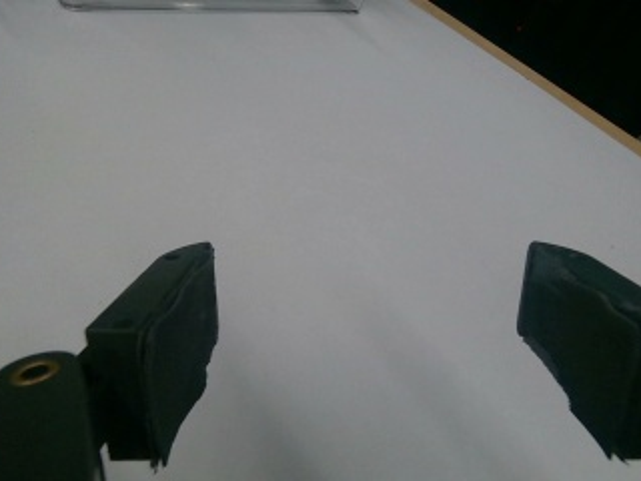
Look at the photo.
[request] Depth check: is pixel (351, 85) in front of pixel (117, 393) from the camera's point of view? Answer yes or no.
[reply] no
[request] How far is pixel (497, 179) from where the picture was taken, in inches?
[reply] about 10.8 inches
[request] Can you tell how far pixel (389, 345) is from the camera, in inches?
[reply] about 6.8 inches
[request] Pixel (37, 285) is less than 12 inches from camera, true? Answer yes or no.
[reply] yes
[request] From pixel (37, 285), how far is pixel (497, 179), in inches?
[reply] about 9.9 inches
